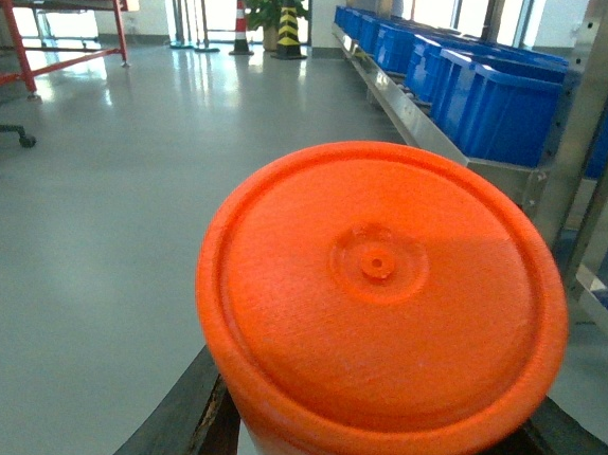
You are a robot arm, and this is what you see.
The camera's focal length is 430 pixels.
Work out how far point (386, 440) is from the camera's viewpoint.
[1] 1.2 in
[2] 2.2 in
[2] 2.2 in
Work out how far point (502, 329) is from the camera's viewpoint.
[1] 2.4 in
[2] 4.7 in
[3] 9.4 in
[1] 2.4 in
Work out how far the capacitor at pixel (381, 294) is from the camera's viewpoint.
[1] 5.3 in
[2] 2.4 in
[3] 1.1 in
[2] 2.4 in
